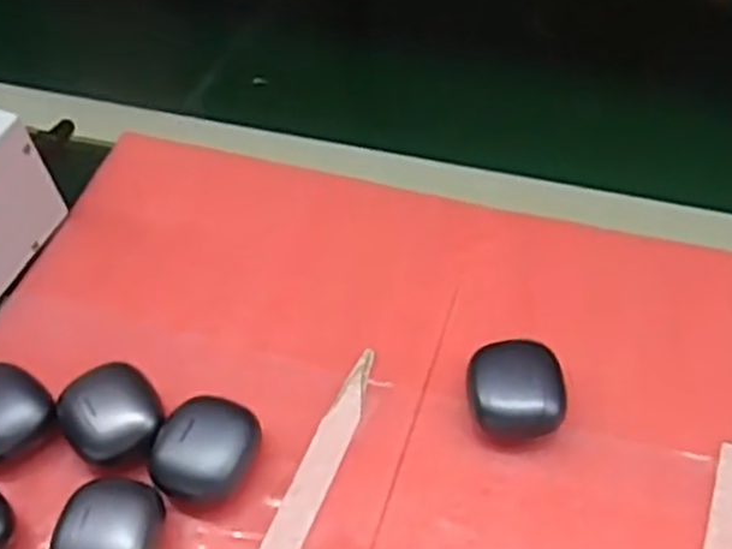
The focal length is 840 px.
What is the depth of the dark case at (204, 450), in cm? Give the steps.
Edges: (150, 449), (258, 449)
Actual size: about 5.6 cm
Size in the image = 258 - 150 = 108 px
Depth = focal length * actual size / size in the image = 840 * 5.6 / 108 = 43.6 cm
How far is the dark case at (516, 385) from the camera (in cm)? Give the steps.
Edges: (516, 339), (516, 445)
Actual size: about 5.7 cm
Size in the image = 445 - 339 = 106 px
Depth = focal length * actual size / size in the image = 840 * 5.7 / 106 = 45.2 cm
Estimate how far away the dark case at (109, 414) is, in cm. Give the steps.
Edges: (56, 414), (164, 414)
Actual size: about 5.7 cm
Size in the image = 164 - 56 = 108 px
Depth = focal length * actual size / size in the image = 840 * 5.7 / 108 = 44.3 cm
